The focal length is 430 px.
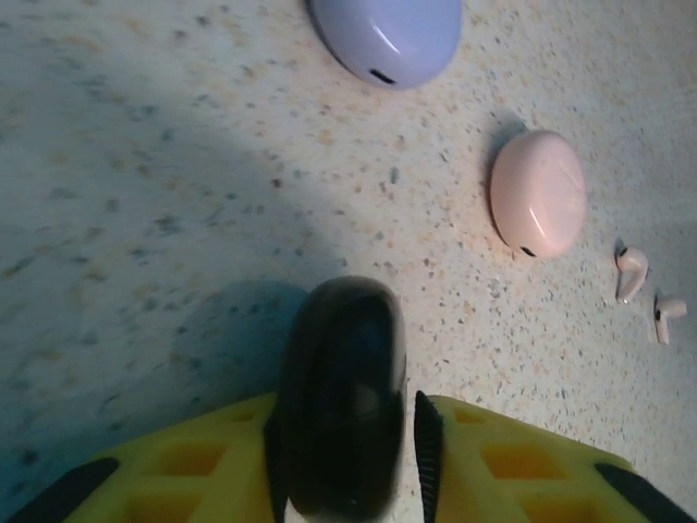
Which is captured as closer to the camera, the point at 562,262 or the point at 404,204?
the point at 404,204

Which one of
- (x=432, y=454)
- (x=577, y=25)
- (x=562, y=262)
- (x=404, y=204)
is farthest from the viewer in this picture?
(x=577, y=25)

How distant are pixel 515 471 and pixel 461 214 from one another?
99 mm

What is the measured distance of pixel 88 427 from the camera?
0.075m

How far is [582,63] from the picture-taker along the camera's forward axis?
0.229m

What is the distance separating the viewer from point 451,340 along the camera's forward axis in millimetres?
142

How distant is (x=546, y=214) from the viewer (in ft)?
0.497

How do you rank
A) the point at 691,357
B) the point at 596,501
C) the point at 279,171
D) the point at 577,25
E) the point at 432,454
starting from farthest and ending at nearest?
the point at 691,357
the point at 577,25
the point at 279,171
the point at 432,454
the point at 596,501

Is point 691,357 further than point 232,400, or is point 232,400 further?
point 691,357

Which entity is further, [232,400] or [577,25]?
[577,25]

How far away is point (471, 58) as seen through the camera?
6.31 inches

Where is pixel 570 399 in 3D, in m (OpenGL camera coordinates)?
(0.104, -0.065, -0.197)

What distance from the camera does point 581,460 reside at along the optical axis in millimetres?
60

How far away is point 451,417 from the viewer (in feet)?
0.243

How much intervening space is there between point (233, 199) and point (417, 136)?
2.73 inches

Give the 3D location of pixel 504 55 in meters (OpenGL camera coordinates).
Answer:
(0.066, 0.086, -0.177)

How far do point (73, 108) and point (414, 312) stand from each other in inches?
3.92

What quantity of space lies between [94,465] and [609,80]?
0.309 meters

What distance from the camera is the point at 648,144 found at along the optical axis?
0.299m

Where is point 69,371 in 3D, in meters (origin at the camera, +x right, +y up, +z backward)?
(-0.049, -0.019, -0.074)

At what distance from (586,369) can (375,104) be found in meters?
0.172

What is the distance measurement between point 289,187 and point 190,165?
24 mm

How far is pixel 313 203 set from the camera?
109mm
